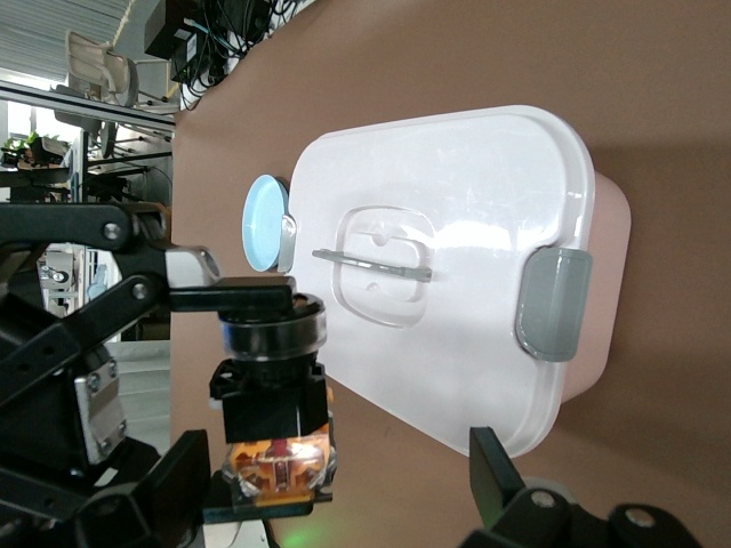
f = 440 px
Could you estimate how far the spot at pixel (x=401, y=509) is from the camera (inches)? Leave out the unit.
22.3
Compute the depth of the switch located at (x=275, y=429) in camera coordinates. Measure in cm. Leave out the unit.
13.5
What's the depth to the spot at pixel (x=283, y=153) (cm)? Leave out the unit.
82.8
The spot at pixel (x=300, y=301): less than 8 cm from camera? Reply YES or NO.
NO
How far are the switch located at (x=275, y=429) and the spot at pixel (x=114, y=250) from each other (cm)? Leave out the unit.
7.0
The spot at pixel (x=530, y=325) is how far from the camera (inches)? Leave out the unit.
10.4
